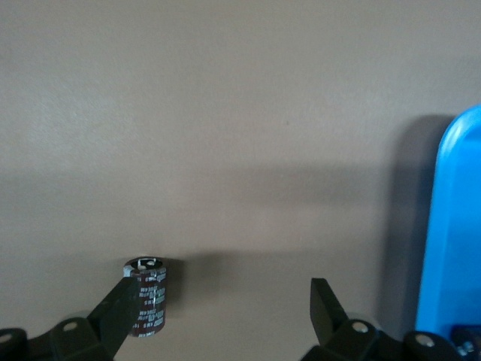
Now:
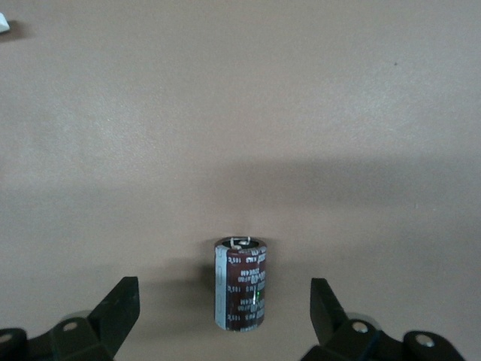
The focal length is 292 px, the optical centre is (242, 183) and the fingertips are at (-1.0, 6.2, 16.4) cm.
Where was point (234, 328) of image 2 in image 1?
[136, 333]
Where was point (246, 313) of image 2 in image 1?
[145, 322]
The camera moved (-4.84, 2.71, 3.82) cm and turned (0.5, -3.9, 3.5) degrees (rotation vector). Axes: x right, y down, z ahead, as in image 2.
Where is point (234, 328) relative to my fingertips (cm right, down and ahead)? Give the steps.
In image 1: (136, 333)
Lens distortion: small
Without the rotation = (136, 333) rotated by (-0.5, 3.9, -3.5) degrees = (167, 339)
Parallax in x = 167 - 234 = -67 px
Pixels from centre = 167 - 242 = -75 px
Depth = (focal length * move right - pixels from centre * move ahead) / parallax = (292 * (-4.84) - (-75) * 3.82) / (-67) = (-1413.28 - (-286.5)) / (-67) = -1126.78 / (-67) = 16.8 cm
Right of the camera = (x - centre x) * depth / focal length = (234 - 242) * 16.8 / 292 = -0.5 cm
Down from the camera = (y - centre y) * depth / focal length = (328 - 183) * 16.8 / 292 = 8.3 cm
From the fingertips = (right, down, depth) - fingertips = (-0.5, 8.3, 16.8) - (-1.0, 6.2, 16.4) = (0.5, 2.1, 0.4) cm
Between the fingers? no
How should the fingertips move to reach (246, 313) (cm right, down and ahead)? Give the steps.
In image 1: (145, 322)
Lens distortion: small
Without the rotation = (145, 322) rotated by (-0.5, 3.9, -3.5) degrees = (175, 327)
Parallax in x = 175 - 246 = -71 px
Pixels from centre = 175 - 242 = -67 px
Depth = (focal length * move right - pixels from centre * move ahead) / parallax = (292 * (-4.84) - (-67) * 3.82) / (-71) = (-1413.28 - (-255.94)) / (-71) = -1157.34 / (-71) = 16.3 cm
Right of the camera = (x - centre x) * depth / focal length = (246 - 242) * 16.3 / 292 = 0.2 cm
Down from the camera = (y - centre y) * depth / focal length = (313 - 183) * 16.3 / 292 = 7.3 cm
From the fingertips = (right, down, depth) - fingertips = (0.2, 7.3, 16.3) - (-1.0, 6.2, 16.4) = (1.2, 1.1, -0.1) cm
Between the fingers? maybe
